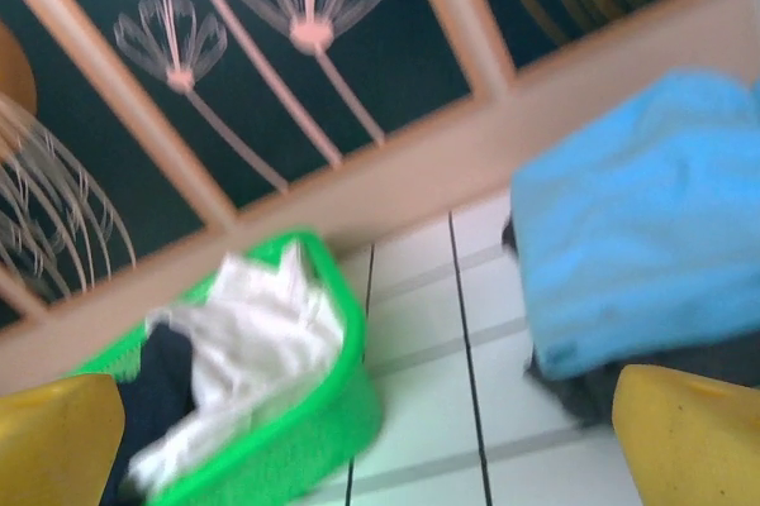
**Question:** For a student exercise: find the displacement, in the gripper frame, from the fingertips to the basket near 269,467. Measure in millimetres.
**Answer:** Left by 58 mm, then down by 222 mm, then forward by 149 mm.

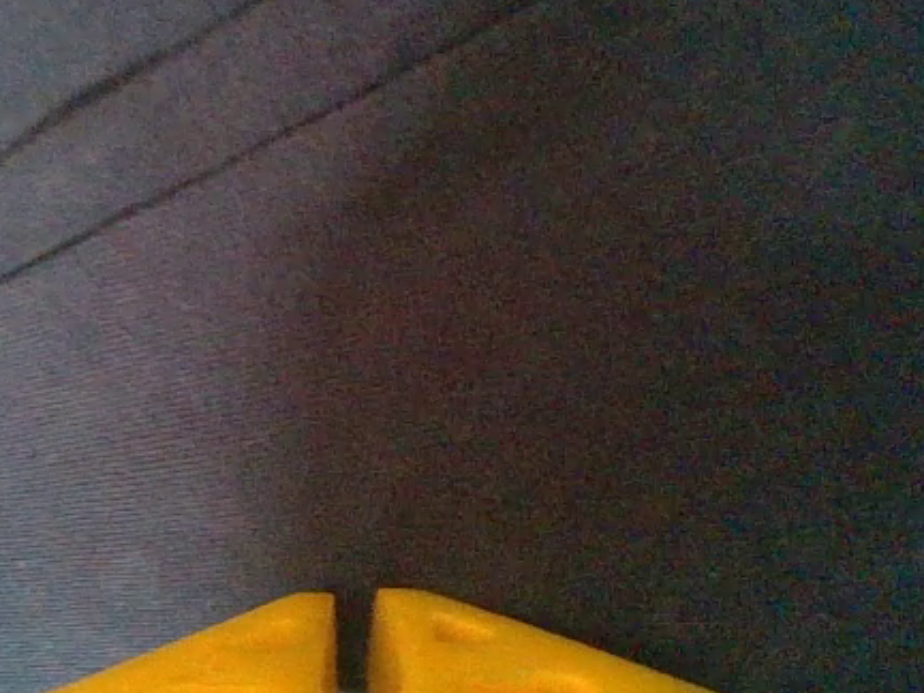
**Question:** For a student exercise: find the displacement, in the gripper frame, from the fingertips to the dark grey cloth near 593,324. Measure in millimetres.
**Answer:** Right by 20 mm, then up by 39 mm, then back by 0 mm.

